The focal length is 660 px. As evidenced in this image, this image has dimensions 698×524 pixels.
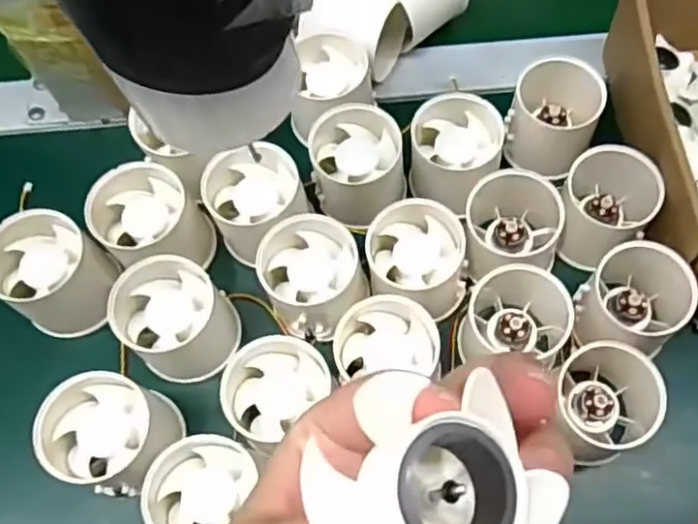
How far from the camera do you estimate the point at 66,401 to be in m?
0.32

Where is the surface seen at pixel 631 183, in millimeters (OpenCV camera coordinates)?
(166, -46, 373)

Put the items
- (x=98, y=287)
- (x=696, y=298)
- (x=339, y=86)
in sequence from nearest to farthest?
(x=696, y=298)
(x=98, y=287)
(x=339, y=86)

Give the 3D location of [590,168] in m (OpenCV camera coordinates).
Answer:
(0.144, -0.056, 0.382)

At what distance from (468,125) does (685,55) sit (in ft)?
0.52

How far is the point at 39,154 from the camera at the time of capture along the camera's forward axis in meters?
0.44

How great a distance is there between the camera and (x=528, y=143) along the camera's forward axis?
1.278ft

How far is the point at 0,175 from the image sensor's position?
17.10 inches

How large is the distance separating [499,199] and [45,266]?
250mm

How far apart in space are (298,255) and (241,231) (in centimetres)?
3.7

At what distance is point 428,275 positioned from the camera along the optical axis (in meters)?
0.34

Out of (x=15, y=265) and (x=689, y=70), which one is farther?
(x=689, y=70)

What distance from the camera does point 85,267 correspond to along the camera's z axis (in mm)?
349

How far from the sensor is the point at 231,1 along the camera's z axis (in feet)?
0.54

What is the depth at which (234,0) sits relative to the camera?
0.545 ft

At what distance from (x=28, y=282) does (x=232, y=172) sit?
119mm

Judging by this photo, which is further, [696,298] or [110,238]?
[110,238]

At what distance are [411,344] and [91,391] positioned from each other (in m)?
0.16

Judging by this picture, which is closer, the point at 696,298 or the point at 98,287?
the point at 696,298

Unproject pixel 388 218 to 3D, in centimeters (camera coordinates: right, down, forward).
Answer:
(2.1, -2.3, 34.5)

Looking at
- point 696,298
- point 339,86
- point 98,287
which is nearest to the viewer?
point 696,298

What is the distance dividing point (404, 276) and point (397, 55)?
180 millimetres

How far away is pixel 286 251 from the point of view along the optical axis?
35.3 centimetres
